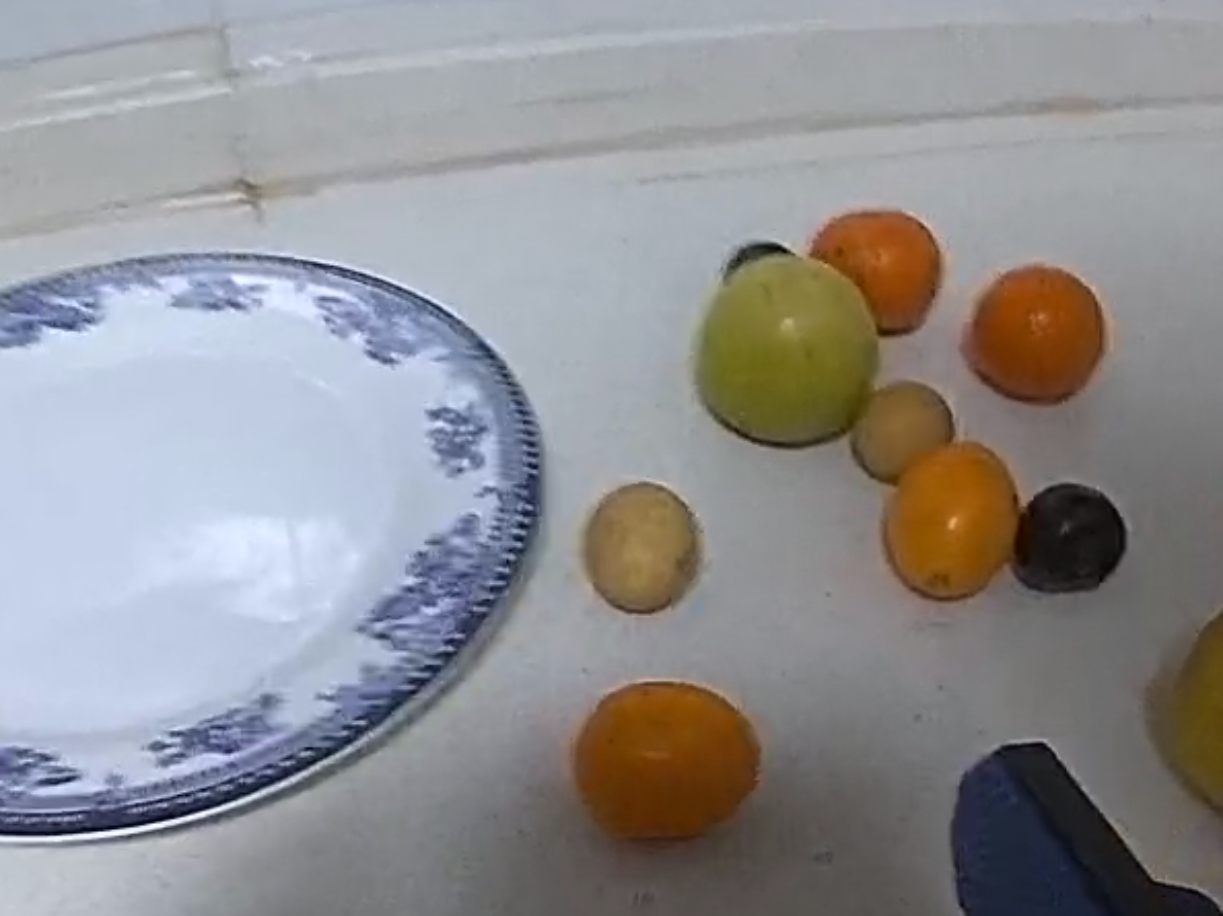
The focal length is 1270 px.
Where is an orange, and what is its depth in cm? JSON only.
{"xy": [661, 752], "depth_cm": 22.5}
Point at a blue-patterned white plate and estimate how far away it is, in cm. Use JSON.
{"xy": [147, 530], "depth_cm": 31.6}
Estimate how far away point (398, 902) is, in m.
0.229
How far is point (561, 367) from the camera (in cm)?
36.8
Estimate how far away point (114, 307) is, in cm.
39.0
